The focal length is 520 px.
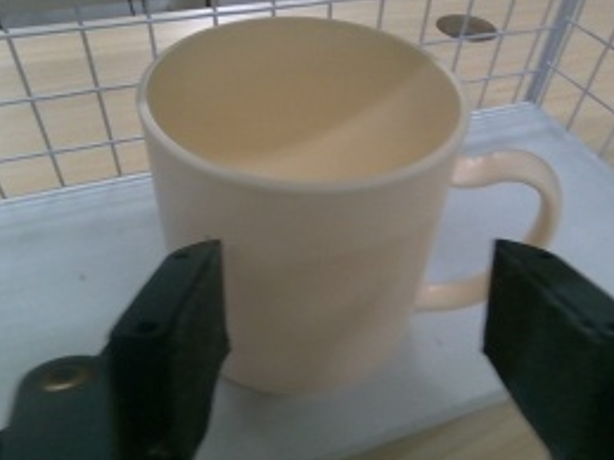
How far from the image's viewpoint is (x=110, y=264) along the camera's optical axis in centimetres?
20.4

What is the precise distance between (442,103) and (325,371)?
87 mm

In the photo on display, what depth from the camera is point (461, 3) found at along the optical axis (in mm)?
462

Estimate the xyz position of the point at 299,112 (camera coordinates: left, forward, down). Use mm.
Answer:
(2, 183, -41)

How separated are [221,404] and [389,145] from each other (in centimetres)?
10.2

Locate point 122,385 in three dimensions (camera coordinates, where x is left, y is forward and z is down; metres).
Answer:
(0.025, 0.070, 0.021)

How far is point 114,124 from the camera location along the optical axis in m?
0.298

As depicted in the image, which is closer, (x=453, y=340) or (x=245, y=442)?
(x=245, y=442)

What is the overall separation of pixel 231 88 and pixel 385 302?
85 millimetres

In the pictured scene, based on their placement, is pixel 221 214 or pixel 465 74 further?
pixel 465 74

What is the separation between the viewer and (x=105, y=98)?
0.318m

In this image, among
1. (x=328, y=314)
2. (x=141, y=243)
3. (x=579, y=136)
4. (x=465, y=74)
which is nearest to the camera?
(x=328, y=314)

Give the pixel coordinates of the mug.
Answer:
[314,188]

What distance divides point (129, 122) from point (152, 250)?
0.121 metres

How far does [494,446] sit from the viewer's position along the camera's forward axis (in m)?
0.176

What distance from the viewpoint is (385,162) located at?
178 mm

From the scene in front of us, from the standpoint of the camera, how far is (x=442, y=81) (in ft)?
0.483

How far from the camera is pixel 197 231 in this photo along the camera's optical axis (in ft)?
0.359
